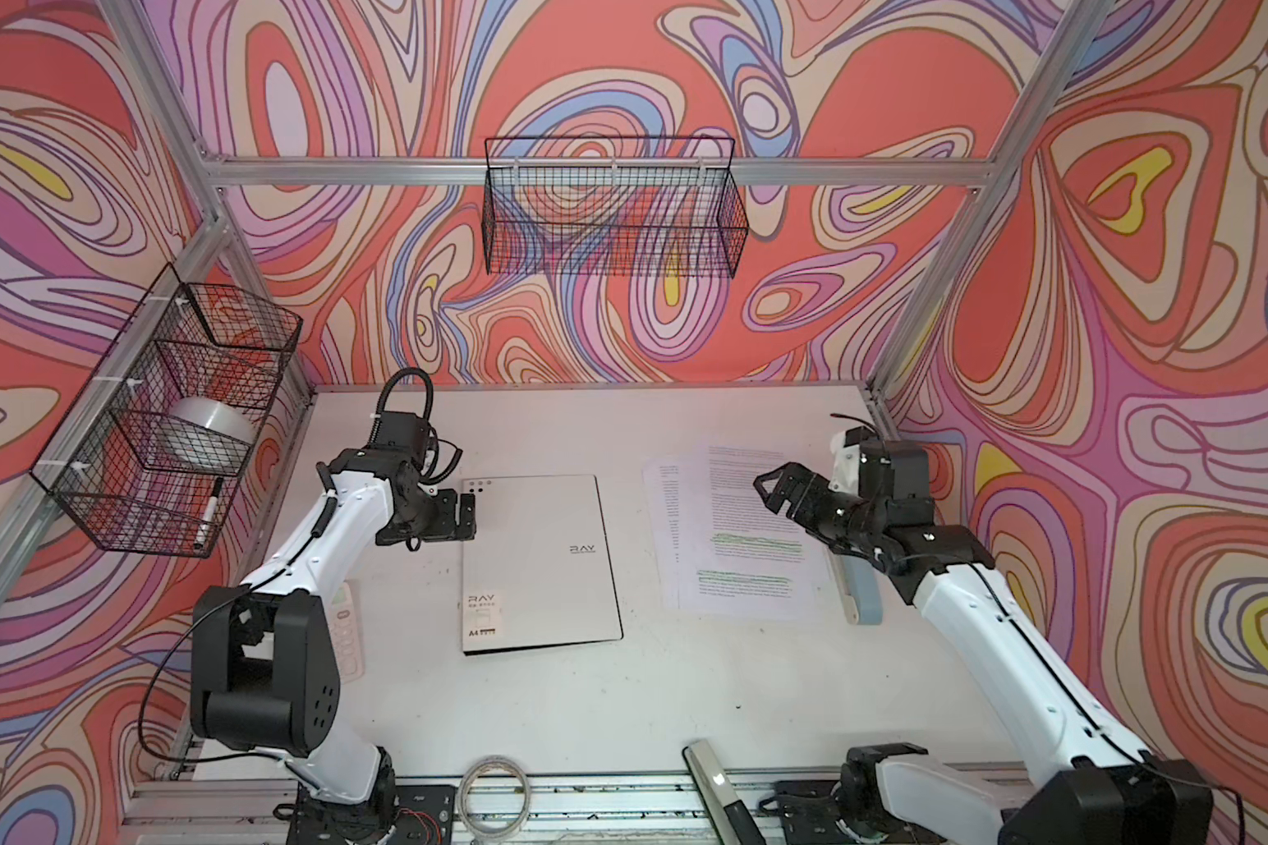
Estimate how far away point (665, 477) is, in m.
1.093
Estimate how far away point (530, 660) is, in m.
0.889
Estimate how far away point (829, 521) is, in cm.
70.6
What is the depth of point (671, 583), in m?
0.960
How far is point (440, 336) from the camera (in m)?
1.182
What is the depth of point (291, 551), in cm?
51.1
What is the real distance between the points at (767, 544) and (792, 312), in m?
0.460
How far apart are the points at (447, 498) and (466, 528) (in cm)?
4.7
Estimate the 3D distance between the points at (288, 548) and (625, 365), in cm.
86.1
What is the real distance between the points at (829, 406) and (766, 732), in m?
0.691
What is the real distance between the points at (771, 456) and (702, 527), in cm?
21.7
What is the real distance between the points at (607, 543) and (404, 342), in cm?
57.0
